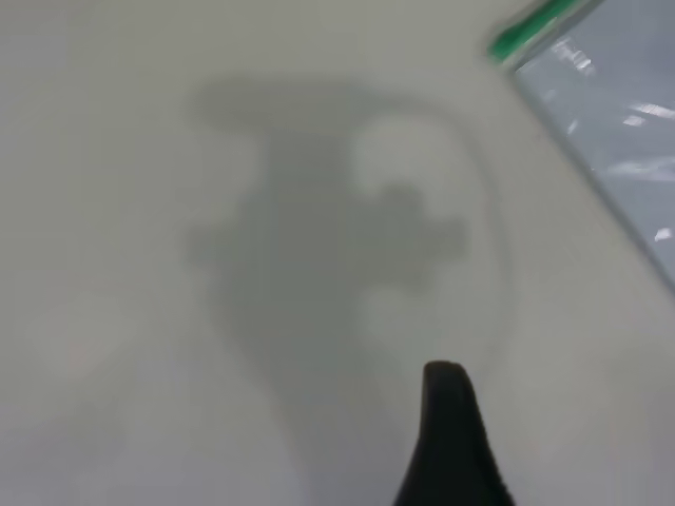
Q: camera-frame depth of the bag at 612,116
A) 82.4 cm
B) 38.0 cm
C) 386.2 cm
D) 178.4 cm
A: B) 38.0 cm
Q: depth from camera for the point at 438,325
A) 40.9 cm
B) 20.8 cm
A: A) 40.9 cm
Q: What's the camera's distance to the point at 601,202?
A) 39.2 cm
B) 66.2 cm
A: A) 39.2 cm
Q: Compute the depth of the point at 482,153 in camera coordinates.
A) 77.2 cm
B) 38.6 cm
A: B) 38.6 cm
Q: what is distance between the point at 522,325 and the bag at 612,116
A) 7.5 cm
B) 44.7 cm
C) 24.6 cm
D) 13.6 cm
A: D) 13.6 cm
